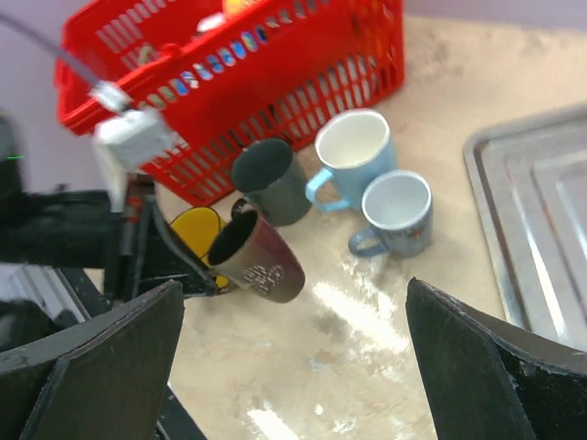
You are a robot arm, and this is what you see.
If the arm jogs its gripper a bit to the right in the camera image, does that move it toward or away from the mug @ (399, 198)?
toward

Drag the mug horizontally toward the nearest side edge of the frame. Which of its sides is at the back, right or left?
left

